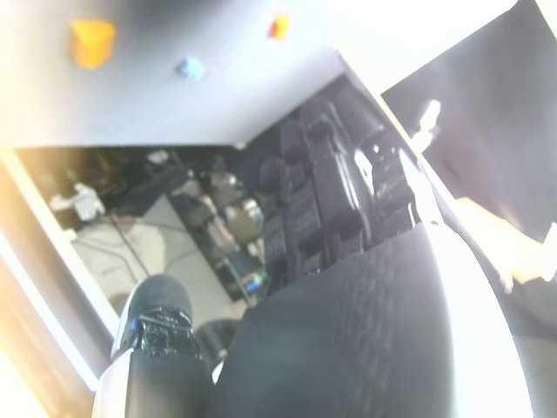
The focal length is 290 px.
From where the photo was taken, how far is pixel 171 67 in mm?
343

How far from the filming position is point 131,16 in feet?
0.813

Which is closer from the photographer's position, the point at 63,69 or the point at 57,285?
the point at 63,69

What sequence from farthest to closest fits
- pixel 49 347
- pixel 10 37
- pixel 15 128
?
pixel 49 347 → pixel 15 128 → pixel 10 37

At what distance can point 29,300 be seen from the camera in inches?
16.72

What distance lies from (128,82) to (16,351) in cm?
39.3

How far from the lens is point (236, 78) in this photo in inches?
17.82

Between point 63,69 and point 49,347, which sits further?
point 49,347

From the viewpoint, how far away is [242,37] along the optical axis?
0.363 m

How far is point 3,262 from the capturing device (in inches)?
16.59

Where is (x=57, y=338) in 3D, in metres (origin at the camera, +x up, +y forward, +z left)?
(-0.178, 0.430, 0.367)

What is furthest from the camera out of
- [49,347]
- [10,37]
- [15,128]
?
[49,347]

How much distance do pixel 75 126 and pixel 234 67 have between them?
223 millimetres

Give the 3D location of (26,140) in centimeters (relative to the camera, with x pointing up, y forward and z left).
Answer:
(9.2, 31.6, 30.7)

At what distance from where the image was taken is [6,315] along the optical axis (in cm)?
39.1

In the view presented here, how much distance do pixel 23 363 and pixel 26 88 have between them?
0.364 m

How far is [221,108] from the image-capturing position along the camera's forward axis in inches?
20.67

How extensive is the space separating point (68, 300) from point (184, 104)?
1.237ft

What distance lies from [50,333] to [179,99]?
402mm

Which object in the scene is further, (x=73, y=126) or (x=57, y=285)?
(x=57, y=285)

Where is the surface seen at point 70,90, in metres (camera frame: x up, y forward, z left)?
(0.134, 0.286, 0.231)

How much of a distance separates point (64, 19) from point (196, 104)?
0.818 feet

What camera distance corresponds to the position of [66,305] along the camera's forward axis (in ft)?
1.527
